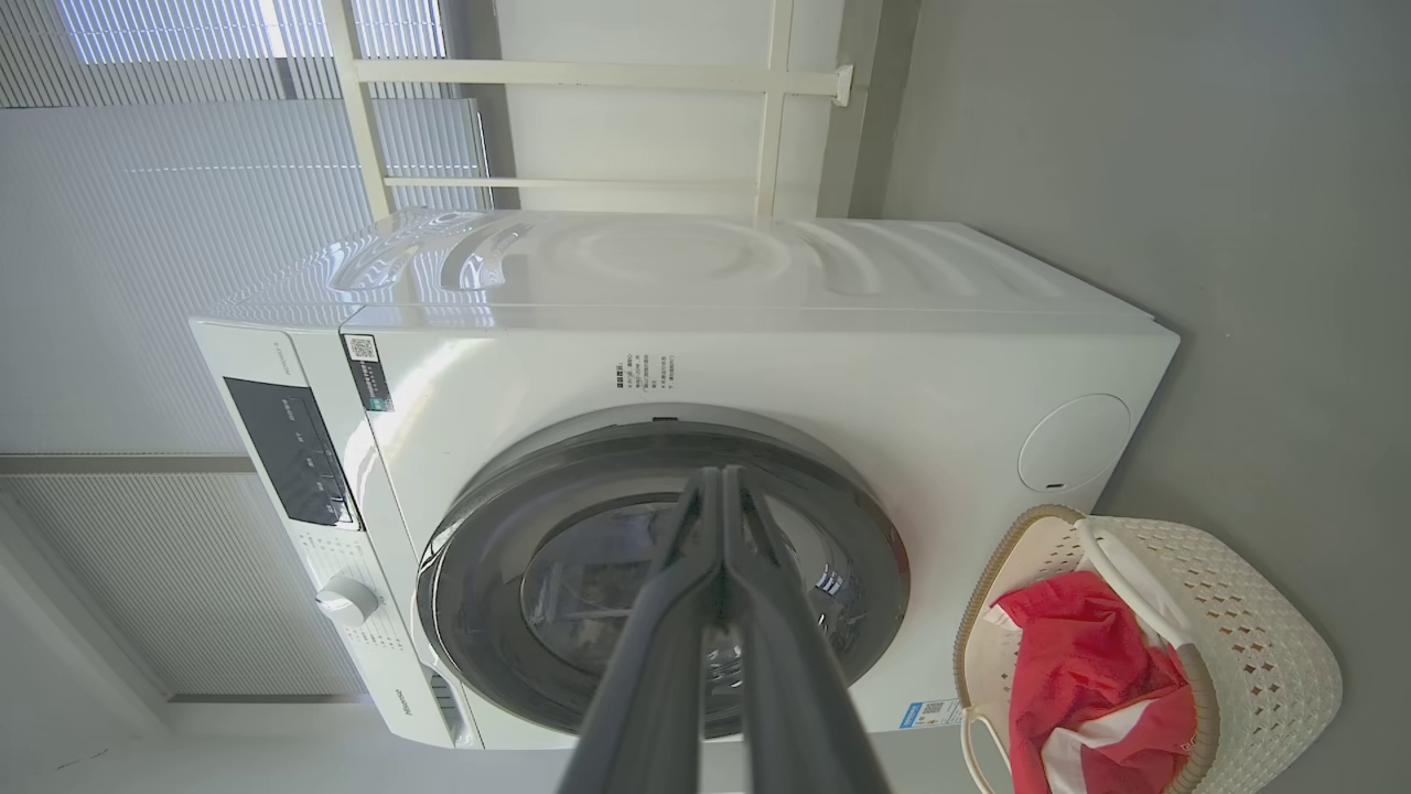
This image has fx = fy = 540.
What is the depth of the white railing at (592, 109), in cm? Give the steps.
Real size ≈ 70.9 cm
Edges: (346, 109), (782, 109)
Apparent size = 782 - 346 = 436 px
Depth = focal length · real size / apparent size = 540 · 70.9 / 436 = 87.8 cm
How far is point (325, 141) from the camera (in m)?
0.985
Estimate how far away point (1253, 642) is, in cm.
31.0
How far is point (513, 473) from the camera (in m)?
0.393
